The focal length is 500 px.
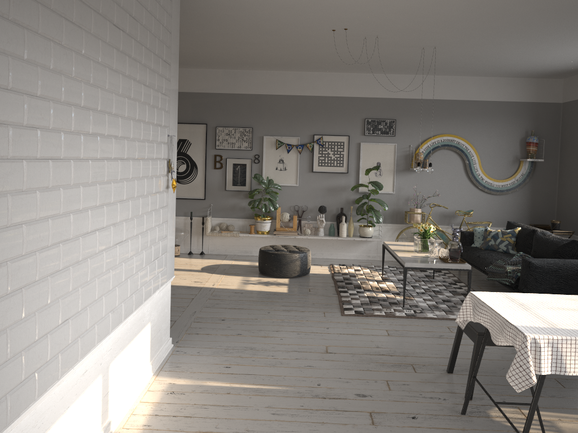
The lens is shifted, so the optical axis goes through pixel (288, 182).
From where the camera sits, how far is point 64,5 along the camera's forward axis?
2102 mm

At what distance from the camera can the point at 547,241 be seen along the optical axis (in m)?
6.01

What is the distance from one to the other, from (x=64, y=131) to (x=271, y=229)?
20.0 feet

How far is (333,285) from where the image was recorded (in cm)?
636

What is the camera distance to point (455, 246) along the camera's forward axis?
5463mm

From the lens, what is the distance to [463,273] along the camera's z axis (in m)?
7.29

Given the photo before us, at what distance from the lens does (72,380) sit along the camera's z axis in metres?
2.35

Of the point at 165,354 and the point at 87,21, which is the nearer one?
the point at 87,21

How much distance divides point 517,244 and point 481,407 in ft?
13.0

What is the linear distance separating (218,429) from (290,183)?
5381 millimetres

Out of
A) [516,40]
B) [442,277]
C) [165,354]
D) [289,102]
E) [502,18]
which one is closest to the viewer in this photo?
[165,354]

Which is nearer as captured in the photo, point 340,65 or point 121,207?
point 121,207

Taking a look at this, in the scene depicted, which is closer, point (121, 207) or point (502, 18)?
point (121, 207)

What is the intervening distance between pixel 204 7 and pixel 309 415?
3.62 meters

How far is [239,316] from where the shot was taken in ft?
16.4

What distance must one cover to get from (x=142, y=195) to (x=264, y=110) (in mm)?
5015

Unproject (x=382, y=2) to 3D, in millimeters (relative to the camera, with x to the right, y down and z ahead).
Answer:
(830, -1591, 4411)

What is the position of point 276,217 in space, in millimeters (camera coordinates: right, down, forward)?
(-207, 579, 8133)

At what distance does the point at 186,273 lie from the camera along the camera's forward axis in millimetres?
6773

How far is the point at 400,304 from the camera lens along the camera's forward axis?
18.1 ft

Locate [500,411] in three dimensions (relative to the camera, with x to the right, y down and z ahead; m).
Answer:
(1.15, 1.25, 2.72)

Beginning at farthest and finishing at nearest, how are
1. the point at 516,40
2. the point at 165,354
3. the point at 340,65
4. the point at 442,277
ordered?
the point at 340,65, the point at 442,277, the point at 516,40, the point at 165,354

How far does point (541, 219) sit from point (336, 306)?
14.5ft
